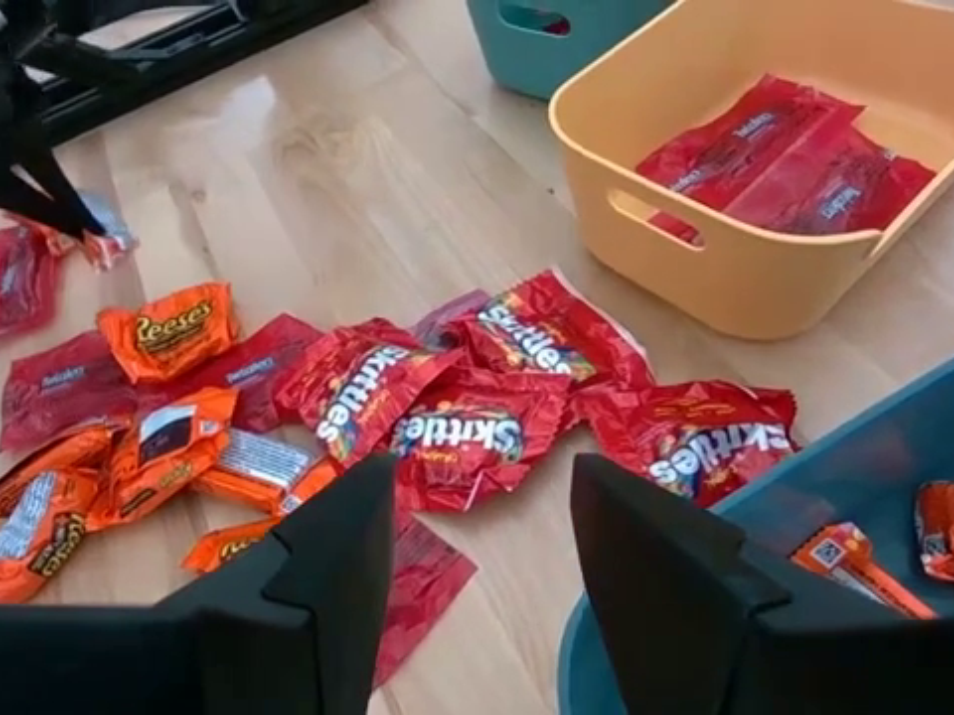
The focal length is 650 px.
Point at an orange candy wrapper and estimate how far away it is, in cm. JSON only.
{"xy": [165, 336], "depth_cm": 34.0}
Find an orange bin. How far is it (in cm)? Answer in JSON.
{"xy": [943, 66], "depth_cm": 31.3}
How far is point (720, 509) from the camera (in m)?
0.169
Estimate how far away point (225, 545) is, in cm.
26.2
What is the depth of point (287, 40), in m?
0.542
